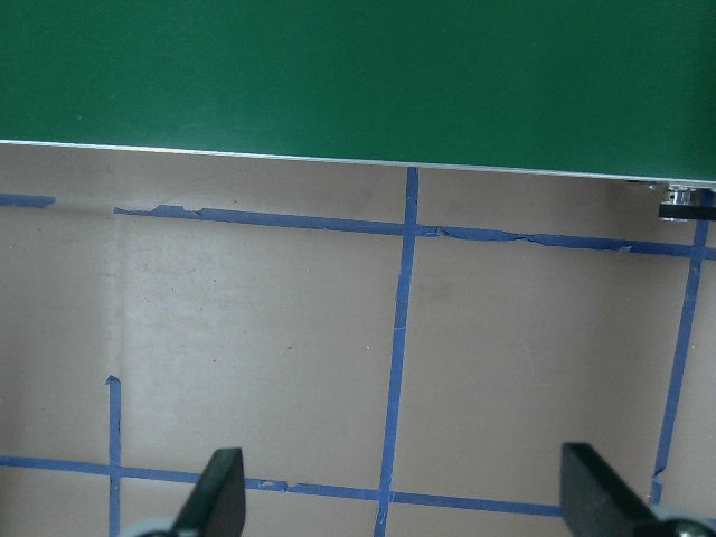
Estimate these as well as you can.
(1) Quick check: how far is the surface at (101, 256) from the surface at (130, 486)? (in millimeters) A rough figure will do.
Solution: 217
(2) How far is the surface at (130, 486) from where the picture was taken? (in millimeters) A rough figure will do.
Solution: 487
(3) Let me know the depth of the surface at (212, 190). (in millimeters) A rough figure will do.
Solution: 441
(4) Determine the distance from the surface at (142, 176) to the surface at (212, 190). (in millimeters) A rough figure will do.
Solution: 60
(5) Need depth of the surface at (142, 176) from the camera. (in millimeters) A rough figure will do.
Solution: 441
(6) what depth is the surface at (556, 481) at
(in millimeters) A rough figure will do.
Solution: 471
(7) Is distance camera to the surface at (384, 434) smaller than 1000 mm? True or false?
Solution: True.
